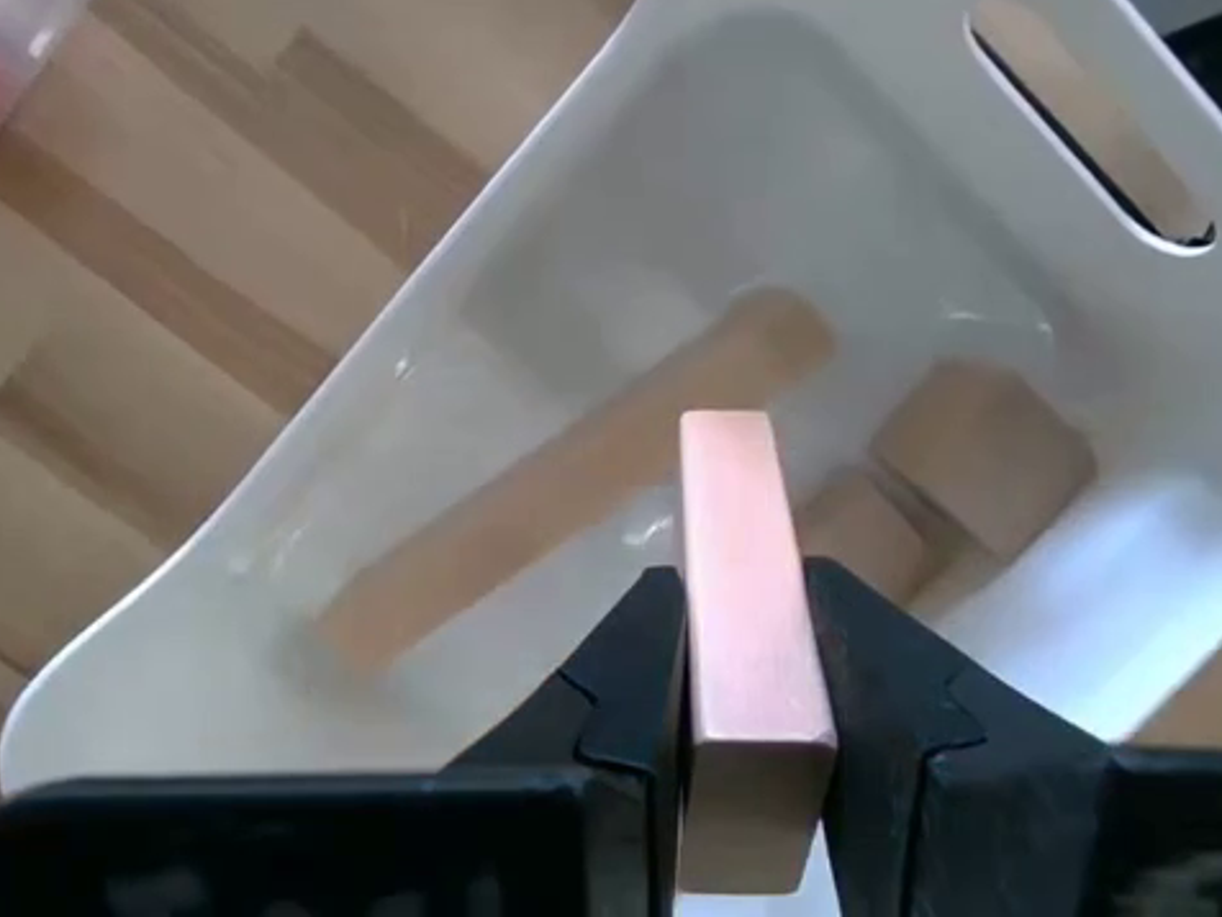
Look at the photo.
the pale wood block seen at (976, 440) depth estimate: 18.5 cm
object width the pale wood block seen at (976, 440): 4.1 cm
